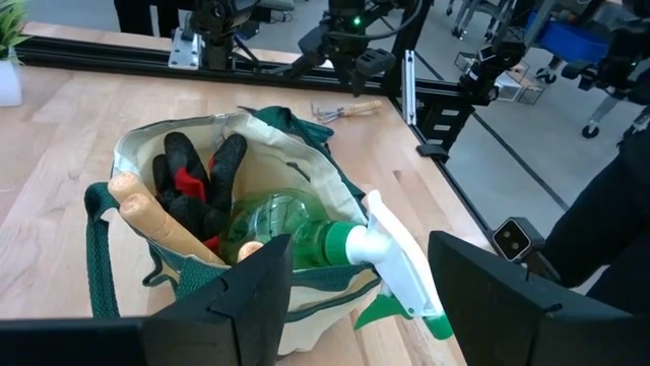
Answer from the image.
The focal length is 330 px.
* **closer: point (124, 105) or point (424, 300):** point (424, 300)
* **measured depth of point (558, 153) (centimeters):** 272
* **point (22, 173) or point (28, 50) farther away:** point (28, 50)
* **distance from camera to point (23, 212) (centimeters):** 33
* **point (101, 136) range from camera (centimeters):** 44
